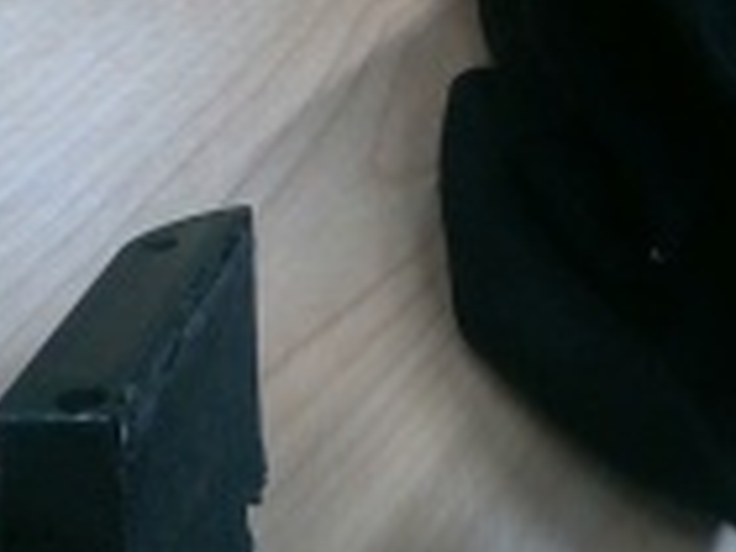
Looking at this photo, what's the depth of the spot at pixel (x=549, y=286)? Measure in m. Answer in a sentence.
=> The estimated depth of the spot at pixel (x=549, y=286) from the camera is 0.142 meters.
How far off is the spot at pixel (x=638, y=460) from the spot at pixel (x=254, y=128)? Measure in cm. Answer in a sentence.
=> The vector from the spot at pixel (x=254, y=128) to the spot at pixel (x=638, y=460) has a length of 6.3 centimeters.
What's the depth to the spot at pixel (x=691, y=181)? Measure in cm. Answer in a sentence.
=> The distance between the lens and the spot at pixel (x=691, y=181) is 15.1 centimeters.
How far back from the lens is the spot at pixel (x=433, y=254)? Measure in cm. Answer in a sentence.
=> In camera coordinates, the spot at pixel (x=433, y=254) has a depth of 14.5 centimeters.
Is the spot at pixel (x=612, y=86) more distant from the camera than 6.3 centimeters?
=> yes
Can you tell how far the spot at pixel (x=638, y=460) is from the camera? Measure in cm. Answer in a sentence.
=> Along the camera's viewing axis, the spot at pixel (x=638, y=460) is 13.3 centimeters out.
